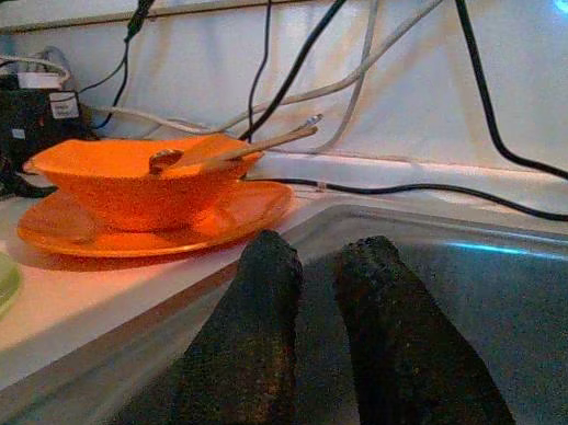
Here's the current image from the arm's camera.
The real-world distance between point 112,275 and point 329,118 is approximately 11.2 inches.
In this image, the depth of point 461,204 is roughly 16.3 inches.
Point 329,118 sits 18.6 inches from the camera.
Of point 100,103 and point 112,275, the one sitting further away is point 100,103.
Point 553,363 appears at a camera distance of 12.8 inches.
